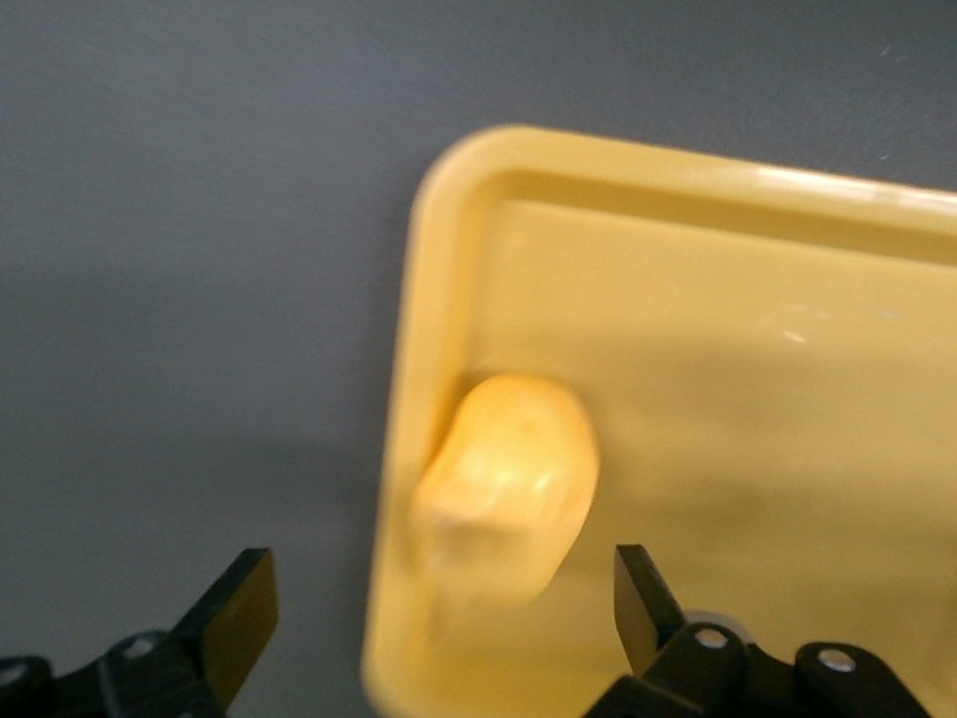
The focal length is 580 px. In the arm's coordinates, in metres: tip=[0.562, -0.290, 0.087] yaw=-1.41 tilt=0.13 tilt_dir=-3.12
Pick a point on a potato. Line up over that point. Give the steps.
Potato: at (507, 485)
Where the gripper would land: (459, 492)
Error right in the image ≈ 0.019 m
Error up in the image ≈ 0.002 m
Image right, in the arm's axes = (cos(yaw), sin(yaw)) = (cos(-1.41), sin(-1.41)) = (0.160, -0.987)
Image up, in the arm's axes = (-sin(yaw), cos(yaw)) = (0.987, 0.160)
Move = error right · image right + error up · image up = 0.019 · (0.160, -0.987) + 0.002 · (0.987, 0.160) = (0.005, -0.018) m
New position = tip + move = (0.562, -0.290) + (0.005, -0.018) = (0.567, -0.308) m
Distance to move = √(0.005² + (-0.018)²) = 0.019 m
Lined up to begin with (within 0.02 m)? 0.019 < 0.02, so yes
